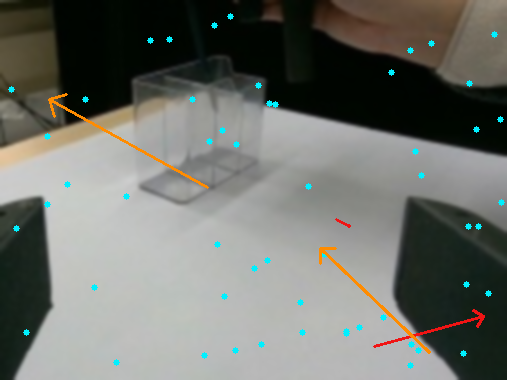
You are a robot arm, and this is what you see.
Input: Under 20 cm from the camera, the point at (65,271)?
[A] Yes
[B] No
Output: [B] No
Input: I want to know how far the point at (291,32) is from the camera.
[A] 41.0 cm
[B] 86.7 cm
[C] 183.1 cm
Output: [A] 41.0 cm
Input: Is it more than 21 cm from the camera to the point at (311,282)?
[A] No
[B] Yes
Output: [B] Yes
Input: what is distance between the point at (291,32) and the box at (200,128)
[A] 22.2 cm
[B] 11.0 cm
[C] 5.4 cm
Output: [B] 11.0 cm
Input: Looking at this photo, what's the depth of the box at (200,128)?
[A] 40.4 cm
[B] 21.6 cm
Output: [A] 40.4 cm
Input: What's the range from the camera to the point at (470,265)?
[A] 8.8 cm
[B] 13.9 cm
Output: [A] 8.8 cm
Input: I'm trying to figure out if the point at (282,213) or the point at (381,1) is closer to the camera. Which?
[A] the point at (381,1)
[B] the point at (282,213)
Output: [A] the point at (381,1)
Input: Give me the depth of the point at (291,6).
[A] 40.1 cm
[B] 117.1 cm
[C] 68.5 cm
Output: [A] 40.1 cm
